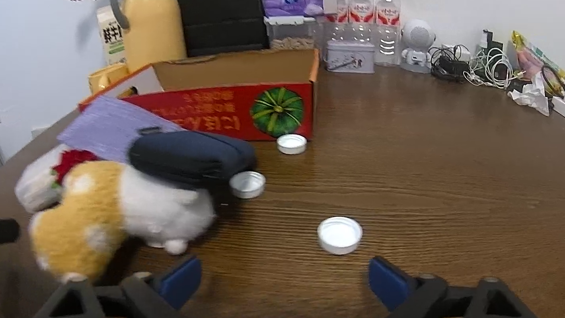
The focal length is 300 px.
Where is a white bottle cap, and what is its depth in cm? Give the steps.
Position in the image: (339, 233)
Edges: (318, 235), (361, 235)
Span in pixels = 361 - 318 = 43 px
Physical span: about 3.1 cm
Distance from the camera = focal length * physical span / span in pixels = 300 * 3.1 / 43 = 21.6 cm
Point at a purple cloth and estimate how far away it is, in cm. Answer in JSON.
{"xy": [107, 127], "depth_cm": 28.5}
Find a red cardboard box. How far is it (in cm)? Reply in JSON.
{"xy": [246, 95], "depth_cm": 30.7}
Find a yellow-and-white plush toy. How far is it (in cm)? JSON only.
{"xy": [110, 203], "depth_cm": 17.4}
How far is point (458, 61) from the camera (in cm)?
57.3
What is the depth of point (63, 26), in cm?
72.2
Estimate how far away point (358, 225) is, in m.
0.208
